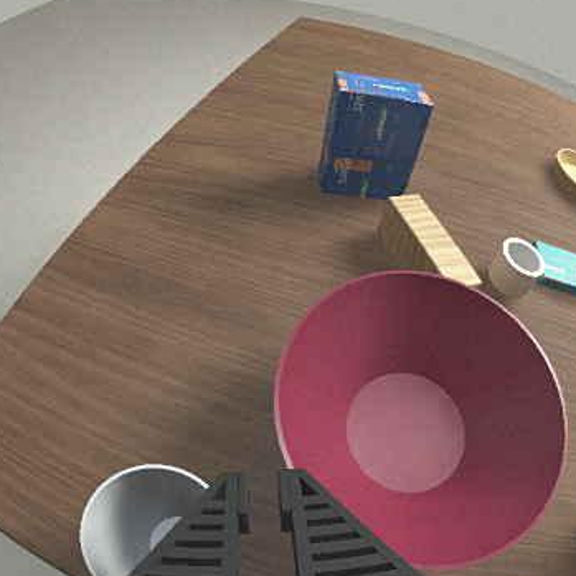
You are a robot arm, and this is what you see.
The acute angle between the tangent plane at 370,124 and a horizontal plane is 90°.
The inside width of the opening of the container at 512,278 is 3.0 centimetres.
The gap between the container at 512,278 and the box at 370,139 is 9.0 centimetres.
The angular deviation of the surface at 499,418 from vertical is 46°.
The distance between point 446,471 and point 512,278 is 14.9 centimetres.
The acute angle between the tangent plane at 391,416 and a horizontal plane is 0°.
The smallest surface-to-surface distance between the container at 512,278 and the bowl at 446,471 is 7.1 centimetres.
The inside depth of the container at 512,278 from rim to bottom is 2.4 centimetres.
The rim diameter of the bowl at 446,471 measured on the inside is 14.4 centimetres.
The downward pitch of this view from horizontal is 51°.
